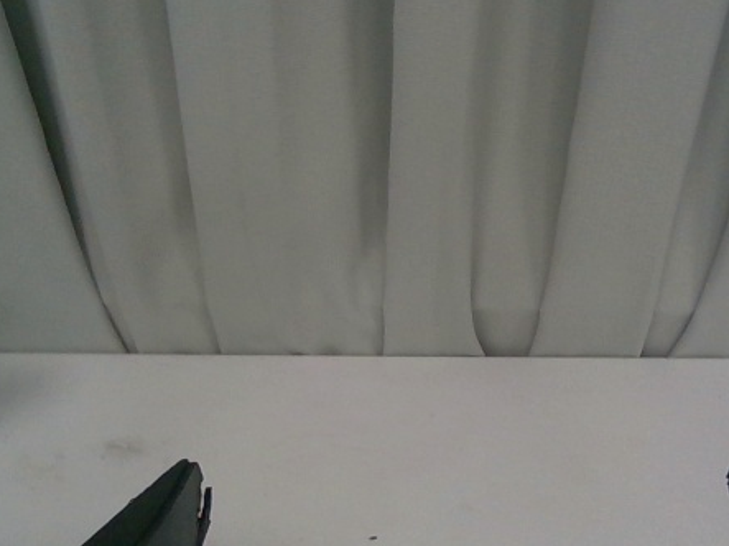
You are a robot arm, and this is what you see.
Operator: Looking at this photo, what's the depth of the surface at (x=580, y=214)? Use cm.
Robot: roughly 47.2 centimetres
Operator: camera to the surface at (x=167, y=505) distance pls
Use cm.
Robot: roughly 8.6 centimetres
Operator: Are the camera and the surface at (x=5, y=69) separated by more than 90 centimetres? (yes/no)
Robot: no
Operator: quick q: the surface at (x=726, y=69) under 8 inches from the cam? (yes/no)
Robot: no
